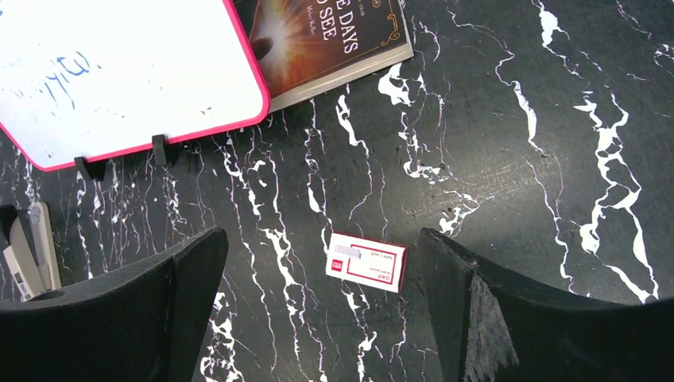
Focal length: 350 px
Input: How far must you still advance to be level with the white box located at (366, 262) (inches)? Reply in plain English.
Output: 2.6 inches along the approach axis.
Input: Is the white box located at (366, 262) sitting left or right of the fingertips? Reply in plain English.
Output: Hmm, right.
